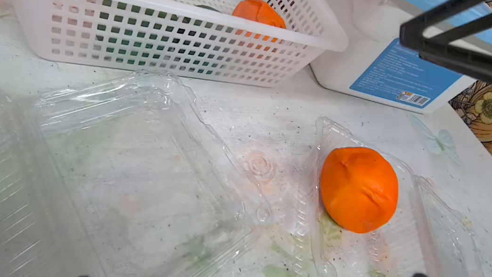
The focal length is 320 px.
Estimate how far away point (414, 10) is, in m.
0.380
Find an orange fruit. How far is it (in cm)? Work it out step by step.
Location: (359, 180)
Edge pixels: (320, 190), (398, 190)
Size in the image = 398 - 320 = 78 px
Real size ≈ 7.3 cm
Depth = focal length · real size / size in the image = 320 · 7.3 / 78 = 29.9 cm
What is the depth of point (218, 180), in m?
0.290
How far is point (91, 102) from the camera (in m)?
0.279
